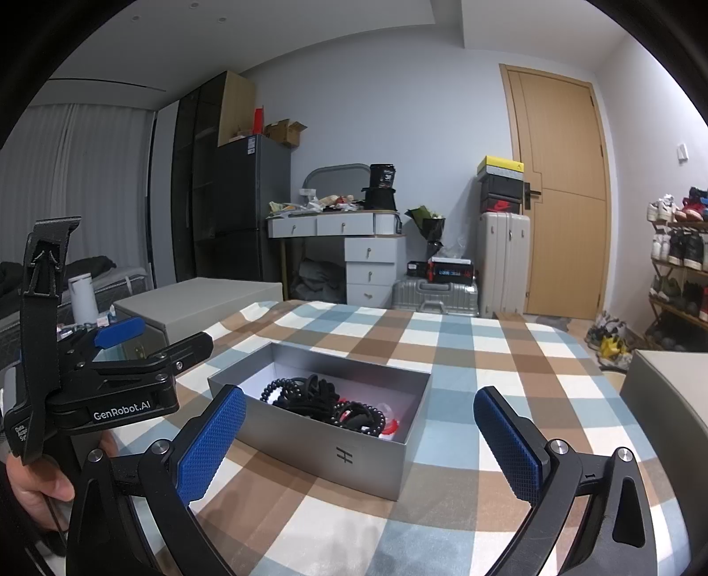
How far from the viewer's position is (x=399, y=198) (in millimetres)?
2046

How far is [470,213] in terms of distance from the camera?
6.219 feet

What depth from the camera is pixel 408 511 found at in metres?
0.144

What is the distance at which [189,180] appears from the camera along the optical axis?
2.213m

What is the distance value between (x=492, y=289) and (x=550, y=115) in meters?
1.640

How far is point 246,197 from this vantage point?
192.9cm

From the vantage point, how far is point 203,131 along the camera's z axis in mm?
2050

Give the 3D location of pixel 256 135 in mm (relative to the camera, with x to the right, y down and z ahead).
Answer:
(-759, -1193, 1796)

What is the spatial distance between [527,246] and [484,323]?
1158mm

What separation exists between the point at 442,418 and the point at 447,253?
1.566 metres

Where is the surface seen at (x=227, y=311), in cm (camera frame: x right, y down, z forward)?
(-27.5, 4.6, 54.6)

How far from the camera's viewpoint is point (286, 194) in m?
2.278

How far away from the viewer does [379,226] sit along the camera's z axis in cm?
170.7

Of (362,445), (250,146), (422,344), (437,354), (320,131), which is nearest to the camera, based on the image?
(362,445)

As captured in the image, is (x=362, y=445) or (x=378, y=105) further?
(x=378, y=105)

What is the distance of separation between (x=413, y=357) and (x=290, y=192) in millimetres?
2260

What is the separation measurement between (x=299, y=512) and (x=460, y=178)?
7.084 feet

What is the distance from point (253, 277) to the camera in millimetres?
2064

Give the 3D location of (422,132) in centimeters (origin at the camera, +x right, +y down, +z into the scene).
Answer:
(52.5, -124.3, 187.1)

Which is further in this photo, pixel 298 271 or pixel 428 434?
pixel 298 271

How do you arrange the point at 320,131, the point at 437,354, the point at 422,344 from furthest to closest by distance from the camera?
the point at 320,131, the point at 422,344, the point at 437,354

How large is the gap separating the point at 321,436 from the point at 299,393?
0.297 feet

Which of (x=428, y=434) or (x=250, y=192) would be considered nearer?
(x=428, y=434)
